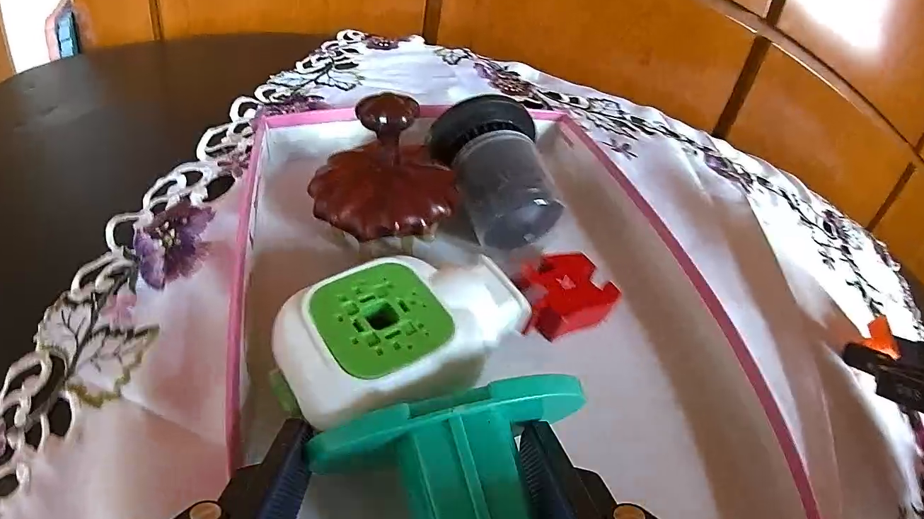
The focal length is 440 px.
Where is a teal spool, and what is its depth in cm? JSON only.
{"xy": [475, 499], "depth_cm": 9.1}
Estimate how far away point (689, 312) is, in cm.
16.7
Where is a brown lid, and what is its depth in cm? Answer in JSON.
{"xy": [384, 188], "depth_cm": 16.9}
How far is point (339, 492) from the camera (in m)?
0.125
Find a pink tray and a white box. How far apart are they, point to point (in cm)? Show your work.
Pink tray: pixel (712, 308), depth ≈ 15.5 cm
White box: pixel (380, 340), depth ≈ 11.3 cm
Offset across the image ≈ 13.6 cm
Depth offset = 15.5 − 11.3 = 4.2 cm
Distance = √(offset across the image² + depth offset²) = √(13.6² + 4.2²) = 14.2 cm
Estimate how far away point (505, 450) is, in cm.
9.7
